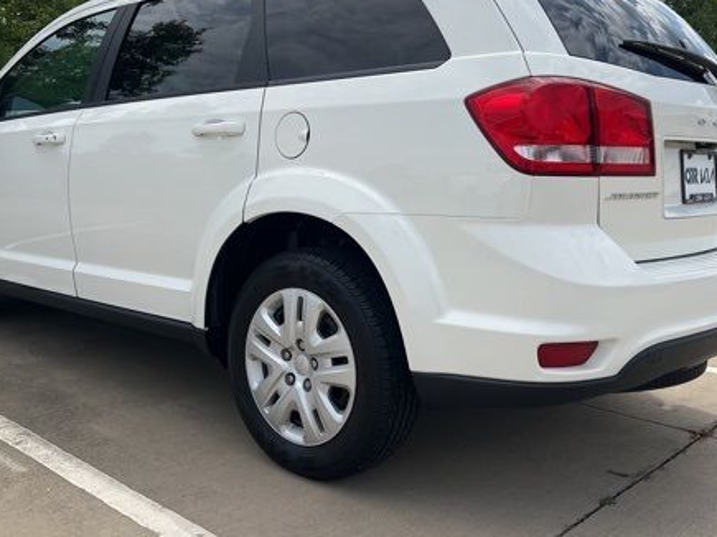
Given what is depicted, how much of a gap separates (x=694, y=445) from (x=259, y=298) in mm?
1905

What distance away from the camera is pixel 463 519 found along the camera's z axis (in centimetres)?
272

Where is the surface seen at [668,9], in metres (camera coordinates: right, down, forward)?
(1.27, -1.07, 3.35)

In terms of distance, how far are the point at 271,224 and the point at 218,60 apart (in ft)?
2.48

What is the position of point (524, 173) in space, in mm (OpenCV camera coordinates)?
(481, -274, 2365)

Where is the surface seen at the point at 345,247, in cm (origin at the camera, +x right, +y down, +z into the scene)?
(-5, -7, 283)

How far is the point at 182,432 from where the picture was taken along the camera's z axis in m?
3.40

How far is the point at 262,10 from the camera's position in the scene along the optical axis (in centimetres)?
318

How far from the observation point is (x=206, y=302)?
3.19 metres

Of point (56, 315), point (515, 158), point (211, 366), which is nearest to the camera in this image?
point (515, 158)

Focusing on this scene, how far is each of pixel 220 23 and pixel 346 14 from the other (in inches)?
27.5

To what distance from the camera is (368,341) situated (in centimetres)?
263

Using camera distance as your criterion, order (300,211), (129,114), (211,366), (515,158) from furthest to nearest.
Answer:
(211,366)
(129,114)
(300,211)
(515,158)

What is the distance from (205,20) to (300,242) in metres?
1.13

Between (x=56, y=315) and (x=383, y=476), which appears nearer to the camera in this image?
(x=383, y=476)

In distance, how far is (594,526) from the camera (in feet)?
8.85

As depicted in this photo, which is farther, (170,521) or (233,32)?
(233,32)

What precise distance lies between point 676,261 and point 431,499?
1.16 m

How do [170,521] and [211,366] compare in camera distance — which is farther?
[211,366]

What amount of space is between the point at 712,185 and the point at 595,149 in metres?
0.78

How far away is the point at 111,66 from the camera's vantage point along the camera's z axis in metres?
3.78

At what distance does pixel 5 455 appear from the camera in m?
3.13

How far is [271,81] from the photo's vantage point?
9.96 ft
